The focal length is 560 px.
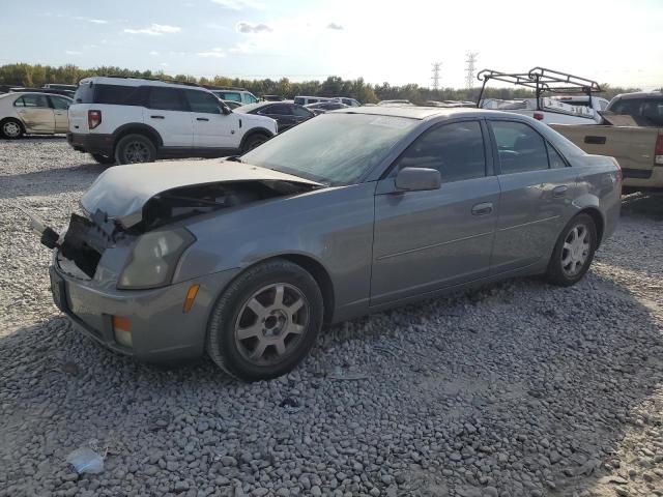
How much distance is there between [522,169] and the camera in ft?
14.7

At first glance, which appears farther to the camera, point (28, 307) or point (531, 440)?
point (28, 307)

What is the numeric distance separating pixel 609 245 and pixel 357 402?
4.88 metres

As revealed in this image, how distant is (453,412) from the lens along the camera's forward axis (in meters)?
3.10

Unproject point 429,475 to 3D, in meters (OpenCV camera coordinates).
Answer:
(0.45, 1.06, 2.60)

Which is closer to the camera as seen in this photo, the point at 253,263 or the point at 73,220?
the point at 253,263

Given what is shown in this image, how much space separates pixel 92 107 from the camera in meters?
10.7

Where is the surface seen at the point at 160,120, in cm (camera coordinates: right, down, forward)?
(-346, -258, 1131)

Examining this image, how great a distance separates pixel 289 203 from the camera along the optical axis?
10.7ft

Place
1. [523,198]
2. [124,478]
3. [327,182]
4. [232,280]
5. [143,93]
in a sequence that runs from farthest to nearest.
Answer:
[143,93]
[523,198]
[327,182]
[232,280]
[124,478]

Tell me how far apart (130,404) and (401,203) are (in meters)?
2.01

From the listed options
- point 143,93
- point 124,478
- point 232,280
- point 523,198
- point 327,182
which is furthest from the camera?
point 143,93

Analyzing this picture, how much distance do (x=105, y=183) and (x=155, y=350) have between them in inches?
50.2

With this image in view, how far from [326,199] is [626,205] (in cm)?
778

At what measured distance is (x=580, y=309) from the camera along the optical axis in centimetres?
462

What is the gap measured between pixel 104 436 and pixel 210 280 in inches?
36.3

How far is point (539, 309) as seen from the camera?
15.0 feet

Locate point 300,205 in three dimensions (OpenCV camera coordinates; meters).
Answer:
(-0.18, -0.25, 3.29)

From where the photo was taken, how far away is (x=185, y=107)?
38.5 feet

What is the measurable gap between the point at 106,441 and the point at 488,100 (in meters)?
13.9

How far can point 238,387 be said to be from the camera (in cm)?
321

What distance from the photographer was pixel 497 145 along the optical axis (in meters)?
4.36

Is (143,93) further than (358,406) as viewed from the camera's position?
Yes
